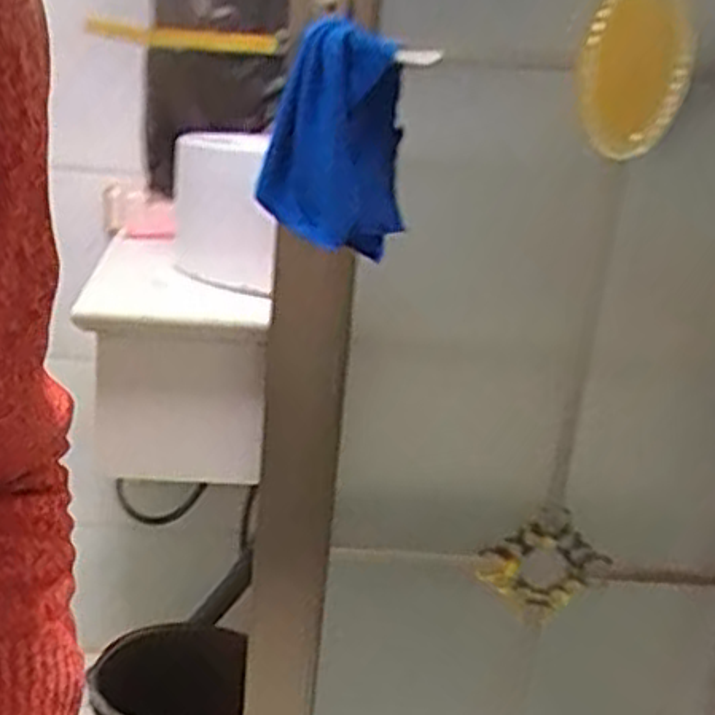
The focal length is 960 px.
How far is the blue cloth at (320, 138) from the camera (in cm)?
80.0
